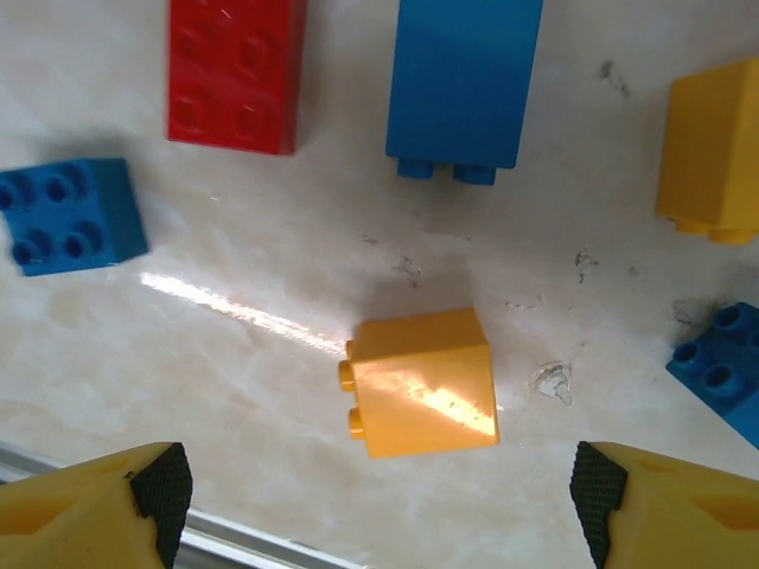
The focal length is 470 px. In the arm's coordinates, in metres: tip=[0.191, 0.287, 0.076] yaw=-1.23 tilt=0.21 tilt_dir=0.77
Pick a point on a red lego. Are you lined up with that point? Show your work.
Red lego: at (235, 50)
Where the gripper would land: (393, 384)
Gap right in the picture ≈ -0.042 m
Gap up in the picture ≈ 0.088 m
Picture right, in the arm's axes = (cos(yaw), sin(yaw)) = (cos(-1.23), sin(-1.23)) = (0.334, -0.942)
Picture up, in the arm's axes = (-sin(yaw), cos(yaw)) = (0.942, 0.334)
Move = gap right × picture right + gap up × picture up = -0.042 × (0.334, -0.942) + 0.088 × (0.942, 0.334) = (0.069, 0.069) m
New position = tip + move = (0.191, 0.287) + (0.069, 0.069) = (0.260, 0.356) m
Length of the move = √(0.069² + 0.069²) = 0.098 m
Lined up (within 0.02 m)? 0.098 ≥ 0.02, so no
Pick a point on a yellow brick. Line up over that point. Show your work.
Yellow brick: at (709, 165)
Where the gripper would land: (393, 384)
Gap right in the picture ≈ 0.079 m
Gap up in the picture ≈ 0.058 m
Picture right, in the arm's axes = (cos(yaw), sin(yaw)) = (cos(-1.23), sin(-1.23)) = (0.334, -0.942)
Picture up, in the arm's axes = (-sin(yaw), cos(yaw)) = (0.942, 0.334)
Move = gap right × picture right + gap up × picture up = 0.079 × (0.334, -0.942) + 0.058 × (0.942, 0.334) = (0.081, -0.055) m
New position = tip + move = (0.191, 0.287) + (0.081, -0.055) = (0.272, 0.232) m
Length of the move = √(0.081² + (-0.055)²) = 0.098 m
Lined up already (within 0.02 m)? 0.098 ≥ 0.02, so no
